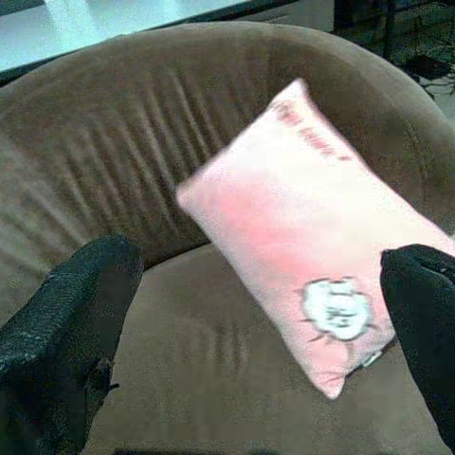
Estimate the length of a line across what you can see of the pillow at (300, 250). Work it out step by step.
True span ≈ 24.8 cm
Edges: (250, 291), (384, 183)
Apparent span = √((384 - 250)² + (291 - 183)²) = 172 px
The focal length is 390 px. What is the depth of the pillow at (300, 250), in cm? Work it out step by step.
Depth = focal length × true span / apparent span = 390 × 24.8 / 172 = 56.2 cm
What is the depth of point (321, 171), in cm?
54.2
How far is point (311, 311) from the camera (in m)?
0.508
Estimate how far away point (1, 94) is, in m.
0.619
